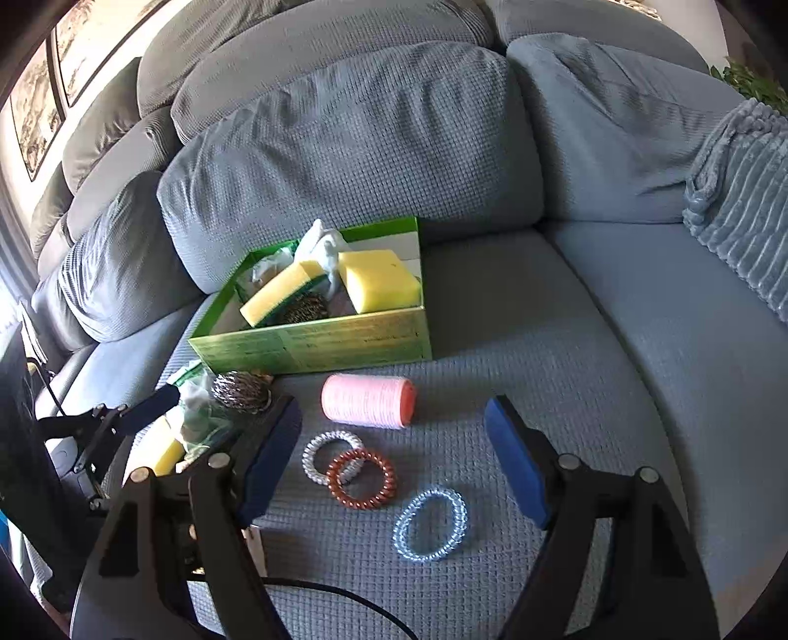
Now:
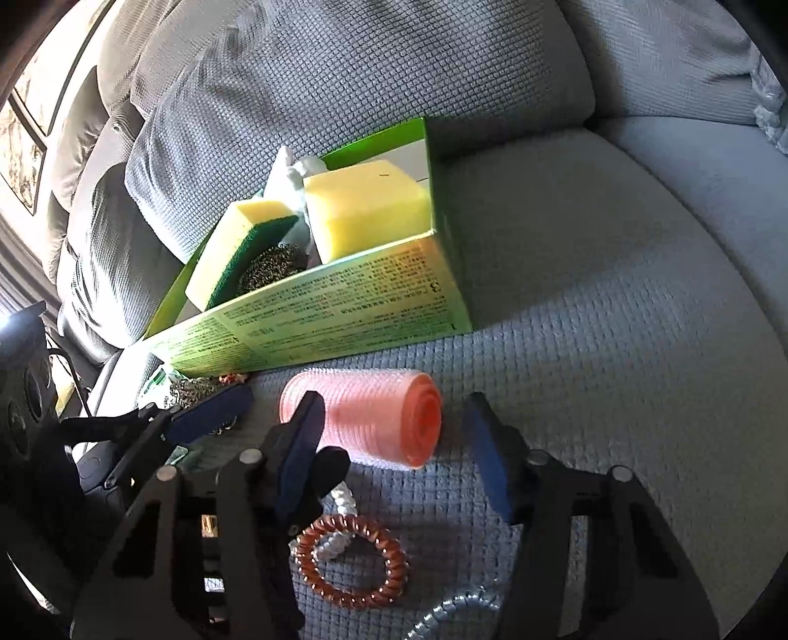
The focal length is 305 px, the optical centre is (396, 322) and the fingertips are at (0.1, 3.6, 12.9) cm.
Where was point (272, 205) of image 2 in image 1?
[314, 264]
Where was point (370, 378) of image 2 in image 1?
[380, 380]
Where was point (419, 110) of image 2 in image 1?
[415, 211]
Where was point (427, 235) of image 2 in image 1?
[418, 309]
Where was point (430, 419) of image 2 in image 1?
[410, 403]
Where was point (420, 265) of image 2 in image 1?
[410, 324]
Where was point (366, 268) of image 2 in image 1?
[383, 321]
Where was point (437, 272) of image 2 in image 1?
[419, 328]
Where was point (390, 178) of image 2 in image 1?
[397, 269]
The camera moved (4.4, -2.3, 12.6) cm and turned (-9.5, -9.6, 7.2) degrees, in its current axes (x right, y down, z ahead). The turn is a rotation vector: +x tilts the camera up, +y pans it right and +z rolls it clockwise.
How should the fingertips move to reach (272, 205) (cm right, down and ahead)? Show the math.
Match in image 1: (314, 264)
Lens distortion: too large to triangulate
Depth by eye ≈ 19.5 cm
Right of the camera ≈ -9.0 cm
Down from the camera ≈ -8.5 cm
Offset = (right, down, depth) - fingertips = (-9.0, -8.5, 19.5) - (0.1, 3.6, 12.9) = (-9.1, -12.1, 6.6) cm
Would closing now pinch that exact spot? no
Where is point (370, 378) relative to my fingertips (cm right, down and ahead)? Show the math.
Match in image 1: (380, 380)
Lens distortion: small
With the camera's turn undone = (380, 380) rotated by (9.5, 9.6, -7.2) degrees = (435, 327)
Parallax in x = 435 - 370 = 65 px
Pixels from centre = 435 - 396 = 39 px
Depth = (focal length * move right - pixels from centre * move ahead) / parallax = (305 * 4.4 - 39 * 12.6) / 65 = (1342 - 491.4) / 65 = 850.6 / 65 = 13.1 cm
Right of the camera = (x - centre x) * depth / focal length = (370 - 396) * 13.1 / 305 = -1.1 cm
Down from the camera = (y - centre y) * depth / focal length = (378 - 322) * 13.1 / 305 = 2.4 cm
Offset = (right, down, depth) - fingertips = (-1.1, 2.4, 13.1) - (0.1, 3.6, 12.9) = (-1.2, -1.2, 0.2) cm
Would closing now pinch that exact spot? maybe
